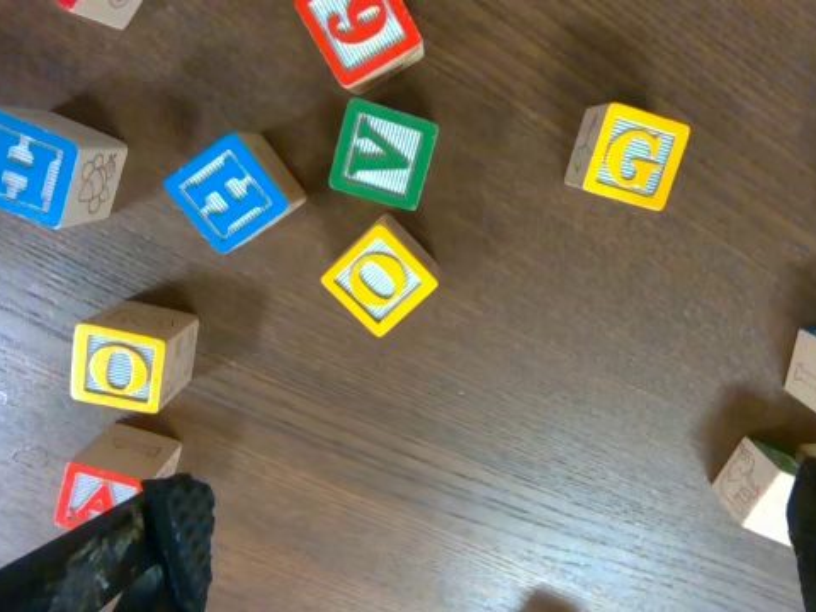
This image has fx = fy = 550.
Which side edge, right or left, could the blue-faced cube at column 235, row 189 reach only after the longer sideways trip?
right
If the photo were rotated 90 degrees clockwise, which would be further right: the yellow cube at column 383, row 277 or the block at column 43, row 162?
the block
Suppose someone pokes the block at column 43, row 162 so it slides left in the picture; does it go away from the centre or toward the centre of the frame?
away from the centre
If you pan a magnifier upward starting at the photo's bottom edge, which of the block at column 43, row 162 or the yellow cube at column 383, row 277 does it pass over first?
the yellow cube
Listing them right to left as the camera sees them, which should I name first, the yellow cube at column 383, row 277 or the blue-faced cube at column 235, row 189?
the yellow cube
